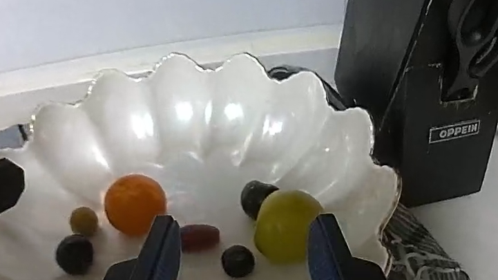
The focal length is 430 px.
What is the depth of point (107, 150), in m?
0.35
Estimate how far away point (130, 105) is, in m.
0.36
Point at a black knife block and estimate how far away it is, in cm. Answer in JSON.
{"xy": [396, 54], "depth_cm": 24.7}
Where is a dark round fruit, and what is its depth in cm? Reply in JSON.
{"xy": [239, 260], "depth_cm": 26.1}
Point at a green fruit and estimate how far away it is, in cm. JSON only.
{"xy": [285, 216], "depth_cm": 25.1}
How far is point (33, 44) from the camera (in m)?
0.40
